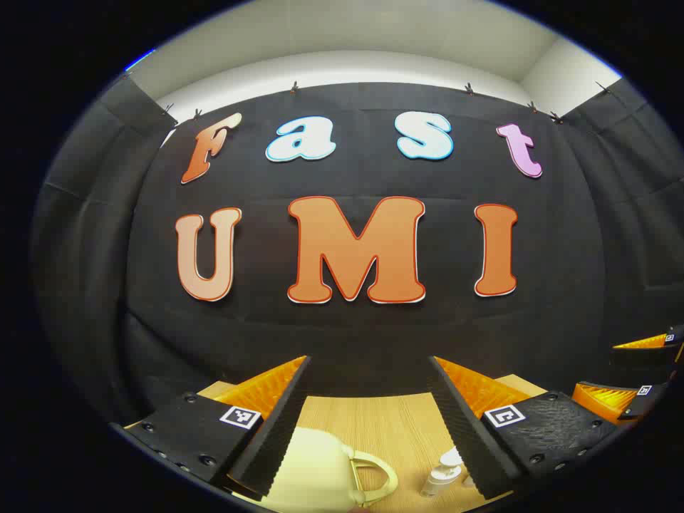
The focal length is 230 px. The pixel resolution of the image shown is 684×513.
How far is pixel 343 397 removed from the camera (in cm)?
58.9

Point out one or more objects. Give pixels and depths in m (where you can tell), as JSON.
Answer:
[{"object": "white pump bottle", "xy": [440, 478]}, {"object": "small cream suitcase", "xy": [313, 467]}, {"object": "wooden table", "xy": [383, 420], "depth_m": 0.443}]

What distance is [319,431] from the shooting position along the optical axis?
0.41 metres

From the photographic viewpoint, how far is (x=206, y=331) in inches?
24.89

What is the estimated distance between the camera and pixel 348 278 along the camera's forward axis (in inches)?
23.23

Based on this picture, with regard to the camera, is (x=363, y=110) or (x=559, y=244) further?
(x=363, y=110)

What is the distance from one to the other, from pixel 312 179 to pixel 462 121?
22.75 inches

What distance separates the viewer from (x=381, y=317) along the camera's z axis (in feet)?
1.94

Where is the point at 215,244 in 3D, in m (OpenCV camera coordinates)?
(-0.398, -0.043, 0.637)

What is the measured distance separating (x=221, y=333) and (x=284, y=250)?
38.2 centimetres

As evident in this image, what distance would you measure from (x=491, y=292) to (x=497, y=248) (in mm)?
152

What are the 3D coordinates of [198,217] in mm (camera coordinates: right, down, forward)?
(-488, -149, 651)

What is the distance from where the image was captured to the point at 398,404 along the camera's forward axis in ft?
1.69

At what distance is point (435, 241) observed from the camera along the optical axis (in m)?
0.58

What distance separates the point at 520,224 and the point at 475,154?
0.30m

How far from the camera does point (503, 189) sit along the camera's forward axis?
563mm
